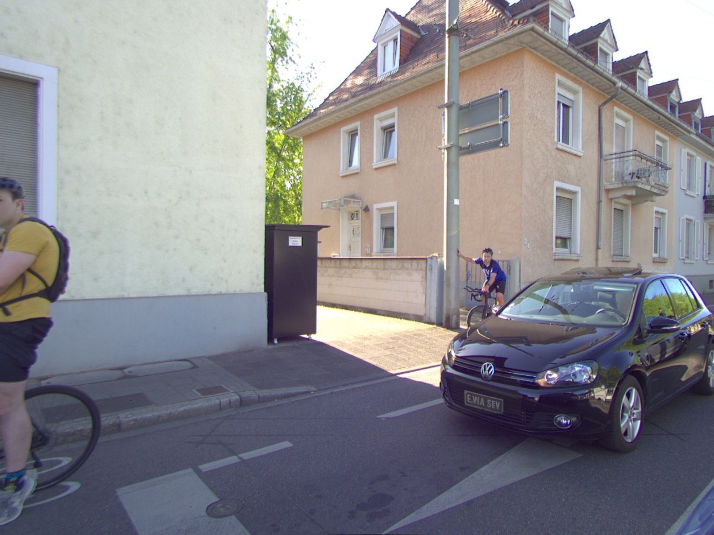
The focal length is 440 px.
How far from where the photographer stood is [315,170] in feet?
66.1

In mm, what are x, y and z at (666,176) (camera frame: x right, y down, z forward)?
(13737, -3883, 19115)

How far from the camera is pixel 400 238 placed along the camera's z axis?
15.8m

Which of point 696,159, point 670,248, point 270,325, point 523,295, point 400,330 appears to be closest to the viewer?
point 523,295

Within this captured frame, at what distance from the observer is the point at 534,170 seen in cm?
1219

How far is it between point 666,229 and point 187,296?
67.8 feet

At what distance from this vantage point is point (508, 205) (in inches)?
482

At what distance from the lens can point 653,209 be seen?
17805 millimetres

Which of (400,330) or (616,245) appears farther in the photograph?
(616,245)

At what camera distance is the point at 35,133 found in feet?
18.3

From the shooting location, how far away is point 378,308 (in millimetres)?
11458

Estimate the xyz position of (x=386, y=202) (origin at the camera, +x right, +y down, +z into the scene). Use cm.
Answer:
(109, -230, 1631)

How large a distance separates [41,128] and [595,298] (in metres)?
7.51

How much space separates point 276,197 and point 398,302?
18.7 metres

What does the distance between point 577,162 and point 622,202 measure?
407cm

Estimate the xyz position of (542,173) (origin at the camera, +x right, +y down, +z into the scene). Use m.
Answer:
(5.33, -2.60, 12.50)

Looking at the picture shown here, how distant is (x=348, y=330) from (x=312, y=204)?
40.7 ft

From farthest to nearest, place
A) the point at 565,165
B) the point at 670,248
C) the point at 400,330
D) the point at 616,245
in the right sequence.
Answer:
the point at 670,248 > the point at 616,245 > the point at 565,165 > the point at 400,330

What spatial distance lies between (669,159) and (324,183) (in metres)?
15.3

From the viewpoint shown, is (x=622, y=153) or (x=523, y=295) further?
(x=622, y=153)

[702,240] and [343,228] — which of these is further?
[702,240]

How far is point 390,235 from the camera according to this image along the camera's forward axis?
16.9 metres

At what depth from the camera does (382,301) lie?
11.3 meters
